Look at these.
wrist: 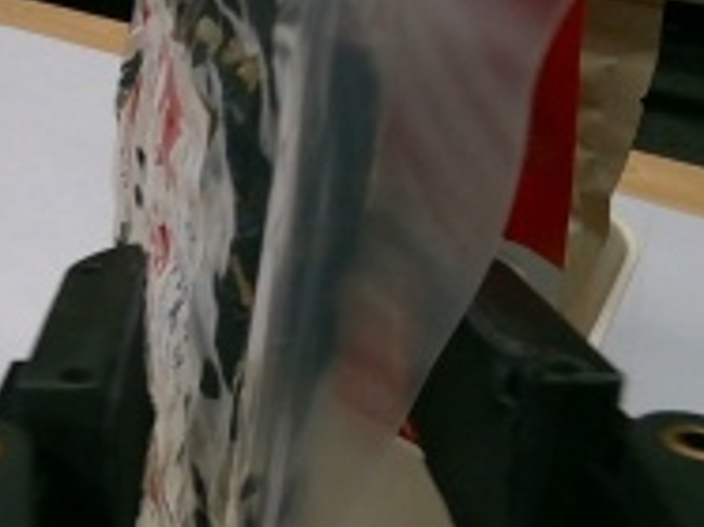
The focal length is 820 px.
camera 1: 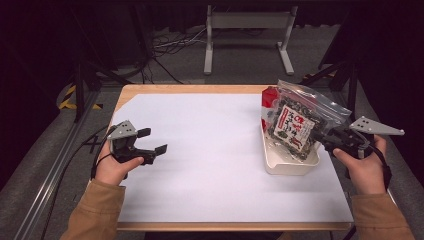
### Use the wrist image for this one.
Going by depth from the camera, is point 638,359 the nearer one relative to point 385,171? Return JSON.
{"value": false}

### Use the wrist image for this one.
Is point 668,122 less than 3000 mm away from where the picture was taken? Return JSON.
{"value": true}

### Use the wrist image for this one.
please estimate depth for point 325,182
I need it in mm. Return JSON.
{"value_mm": 71}

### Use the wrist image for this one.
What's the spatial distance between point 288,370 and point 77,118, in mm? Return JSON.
{"value_mm": 426}

